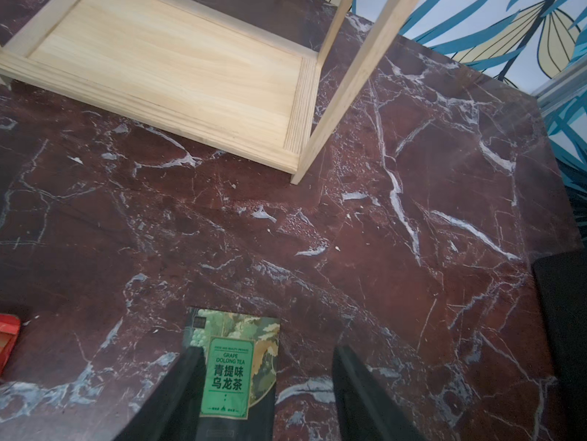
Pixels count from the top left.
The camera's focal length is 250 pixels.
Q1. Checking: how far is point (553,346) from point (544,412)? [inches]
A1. Roughly 2.7 in

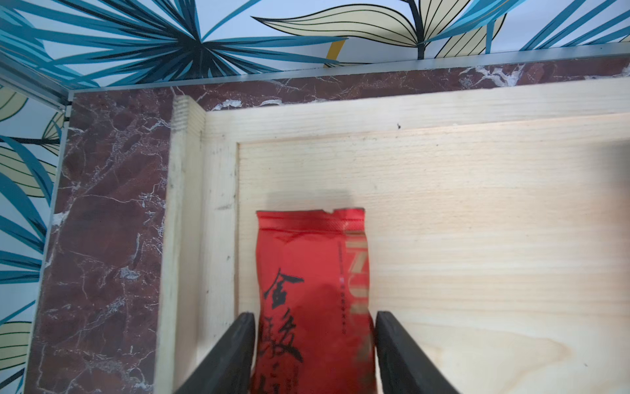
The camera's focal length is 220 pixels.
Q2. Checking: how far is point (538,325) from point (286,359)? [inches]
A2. Roughly 4.7 in

